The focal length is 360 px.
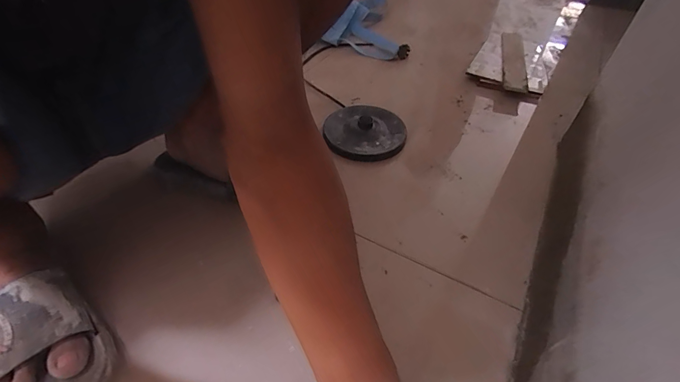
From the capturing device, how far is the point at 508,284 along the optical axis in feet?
1.478

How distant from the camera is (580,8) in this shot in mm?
1195

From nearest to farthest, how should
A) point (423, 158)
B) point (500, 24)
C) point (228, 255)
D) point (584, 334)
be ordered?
point (584, 334) < point (228, 255) < point (423, 158) < point (500, 24)

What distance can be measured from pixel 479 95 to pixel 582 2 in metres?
0.760

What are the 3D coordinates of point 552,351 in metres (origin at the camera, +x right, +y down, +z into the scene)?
(0.187, 0.141, 0.313)

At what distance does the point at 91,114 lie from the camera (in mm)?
378

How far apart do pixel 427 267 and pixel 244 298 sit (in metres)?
0.235

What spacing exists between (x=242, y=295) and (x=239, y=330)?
4.3 cm

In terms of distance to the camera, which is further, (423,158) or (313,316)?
(423,158)

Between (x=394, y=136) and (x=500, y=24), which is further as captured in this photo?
(x=500, y=24)

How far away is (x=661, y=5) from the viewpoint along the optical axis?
43.1 cm

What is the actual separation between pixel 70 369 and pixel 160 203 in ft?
0.799

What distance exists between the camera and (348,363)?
0.873ft

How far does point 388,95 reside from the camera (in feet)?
2.554

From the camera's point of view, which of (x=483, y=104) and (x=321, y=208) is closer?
(x=321, y=208)

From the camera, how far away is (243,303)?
0.427m

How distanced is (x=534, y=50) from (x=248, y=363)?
94.9cm

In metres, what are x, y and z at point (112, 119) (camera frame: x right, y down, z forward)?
(-0.257, -0.081, 0.403)

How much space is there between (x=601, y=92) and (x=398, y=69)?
0.428m

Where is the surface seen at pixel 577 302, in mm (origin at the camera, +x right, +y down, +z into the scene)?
(202, 95, 303)

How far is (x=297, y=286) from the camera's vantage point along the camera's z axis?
0.284 m

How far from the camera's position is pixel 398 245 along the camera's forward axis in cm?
49.2

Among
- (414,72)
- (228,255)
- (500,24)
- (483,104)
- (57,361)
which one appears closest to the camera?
(57,361)
